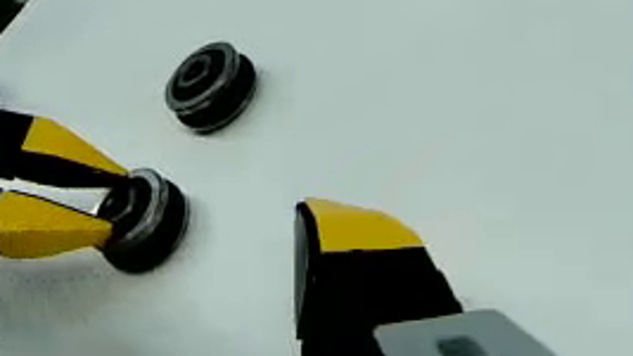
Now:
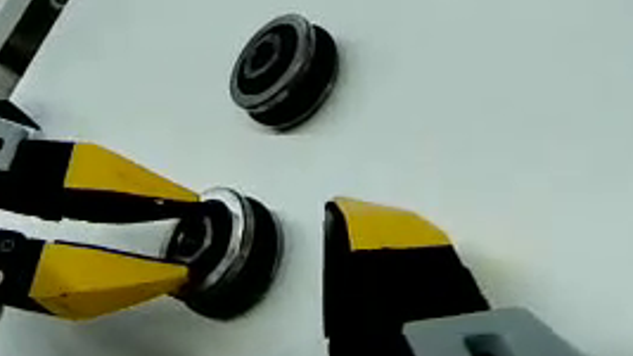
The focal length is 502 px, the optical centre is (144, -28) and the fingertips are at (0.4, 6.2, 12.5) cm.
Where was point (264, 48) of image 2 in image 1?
[196, 65]
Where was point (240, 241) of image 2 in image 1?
[154, 210]
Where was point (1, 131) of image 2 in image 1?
out of view
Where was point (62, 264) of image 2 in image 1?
[13, 210]
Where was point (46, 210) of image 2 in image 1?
[4, 170]
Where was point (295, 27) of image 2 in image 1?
[224, 52]
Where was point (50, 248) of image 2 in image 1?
[5, 195]
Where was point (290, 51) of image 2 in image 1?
[217, 70]
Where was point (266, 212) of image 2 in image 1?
[179, 192]
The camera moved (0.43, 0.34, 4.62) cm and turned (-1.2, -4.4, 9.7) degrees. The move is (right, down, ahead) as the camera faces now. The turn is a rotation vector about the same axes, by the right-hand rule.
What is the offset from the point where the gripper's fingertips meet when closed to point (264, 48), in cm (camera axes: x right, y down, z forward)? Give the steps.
In image 1: (196, 65)
Lens distortion: too large to triangulate
Estimated depth ≈ 18.8 cm
Right of the camera = (x - centre x) × depth / focal length = (264 - 144) × 18.8 / 502 = 4.5 cm
Down from the camera = (y - centre y) × depth / focal length = (48 - (-28)) × 18.8 / 502 = 2.8 cm
Offset = (right, down, depth) - fingertips = (4.5, 2.8, 18.8) - (0.4, 6.2, 12.5) = (4.1, -3.4, 6.3) cm
Between the fingers? no
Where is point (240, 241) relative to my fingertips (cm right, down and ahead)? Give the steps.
In image 1: (154, 210)
Lens distortion: too large to triangulate
Estimated depth ≈ 13.1 cm
Right of the camera ≈ 2.8 cm
Down from the camera ≈ 7.9 cm
Offset = (right, down, depth) - fingertips = (2.8, 7.9, 13.1) - (0.4, 6.2, 12.5) = (2.4, 1.7, 0.6) cm
Between the fingers? maybe
